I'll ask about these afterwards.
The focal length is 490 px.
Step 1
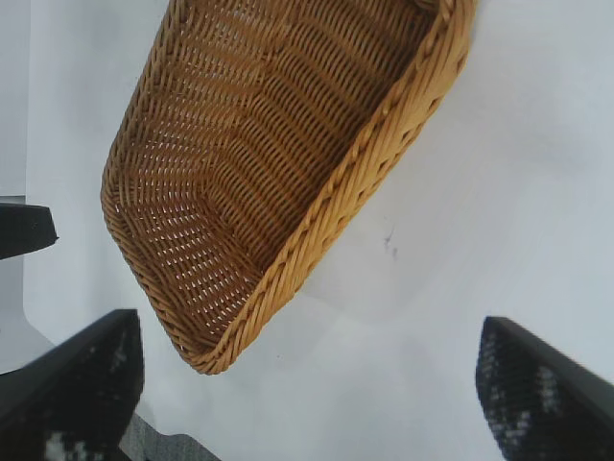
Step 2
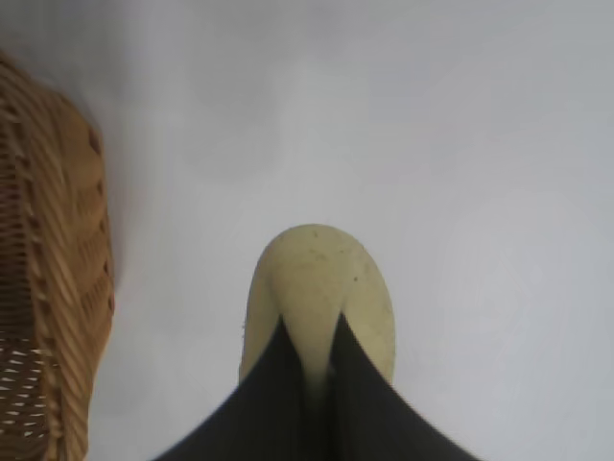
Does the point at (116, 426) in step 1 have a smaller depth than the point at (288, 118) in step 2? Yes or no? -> Yes.
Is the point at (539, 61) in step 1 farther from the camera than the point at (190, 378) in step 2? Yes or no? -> No.
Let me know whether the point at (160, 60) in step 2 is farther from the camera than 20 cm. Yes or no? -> Yes.
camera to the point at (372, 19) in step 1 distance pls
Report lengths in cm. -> Roughly 30.1 cm.
